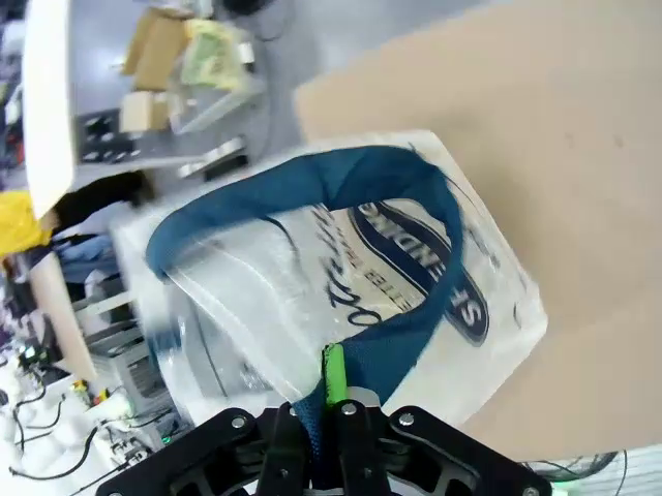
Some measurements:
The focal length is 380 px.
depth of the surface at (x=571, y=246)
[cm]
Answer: 34.4 cm.
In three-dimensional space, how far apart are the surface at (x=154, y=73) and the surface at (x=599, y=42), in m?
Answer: 1.757 m.
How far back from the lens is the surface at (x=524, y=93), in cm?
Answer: 33.5 cm.
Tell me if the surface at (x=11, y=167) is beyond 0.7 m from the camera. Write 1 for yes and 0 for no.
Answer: 1
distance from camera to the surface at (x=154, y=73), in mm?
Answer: 1488 mm.
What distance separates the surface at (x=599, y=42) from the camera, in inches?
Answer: 10.7 in.
